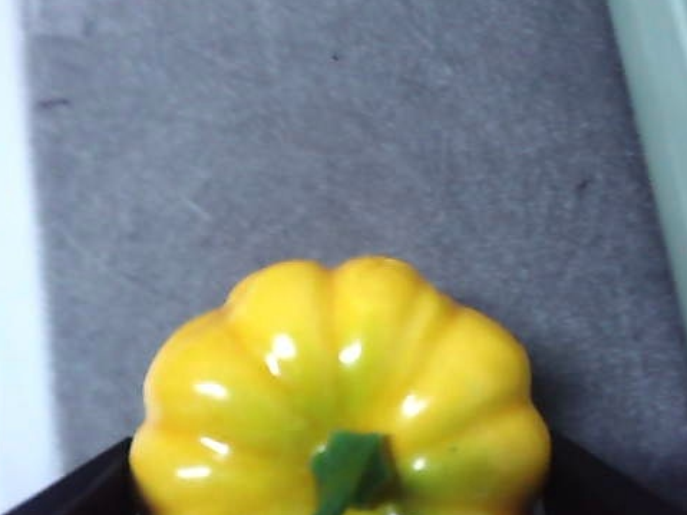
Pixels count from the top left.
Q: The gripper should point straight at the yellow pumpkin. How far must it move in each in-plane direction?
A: 0.0 centimeters left / 1.8 centimeters up
